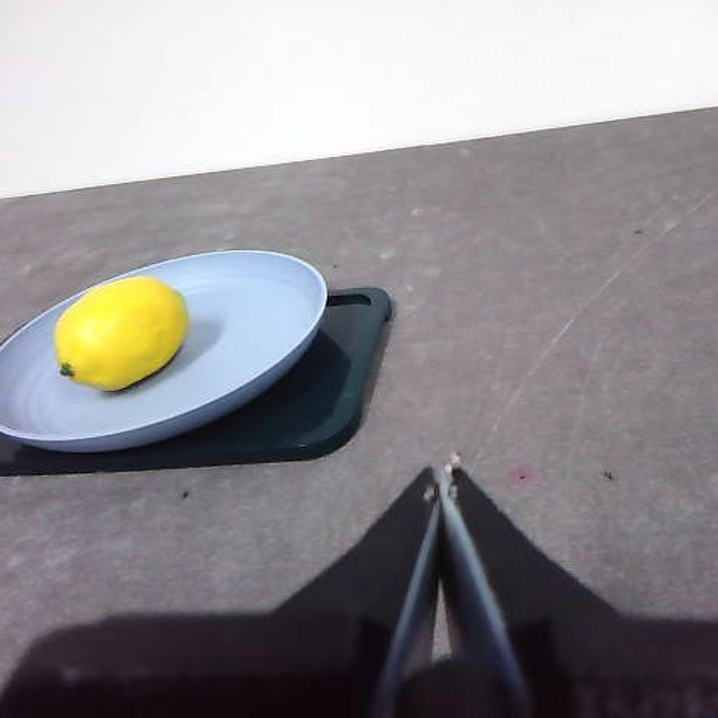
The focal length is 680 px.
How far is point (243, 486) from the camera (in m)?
0.318
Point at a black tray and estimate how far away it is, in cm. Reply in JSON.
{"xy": [311, 412], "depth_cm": 34.9}
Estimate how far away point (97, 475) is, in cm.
34.0
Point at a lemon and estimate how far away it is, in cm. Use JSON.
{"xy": [125, 326], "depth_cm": 36.5}
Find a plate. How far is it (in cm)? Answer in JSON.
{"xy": [257, 302], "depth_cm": 44.5}
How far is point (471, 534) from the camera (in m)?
0.100
